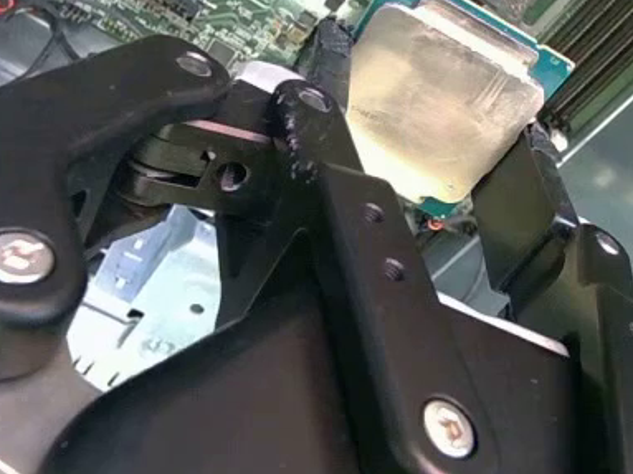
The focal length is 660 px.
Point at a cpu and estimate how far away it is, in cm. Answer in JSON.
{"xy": [438, 85], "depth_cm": 13.9}
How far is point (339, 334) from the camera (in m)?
0.07
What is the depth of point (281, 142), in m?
0.10
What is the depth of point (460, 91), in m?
0.14
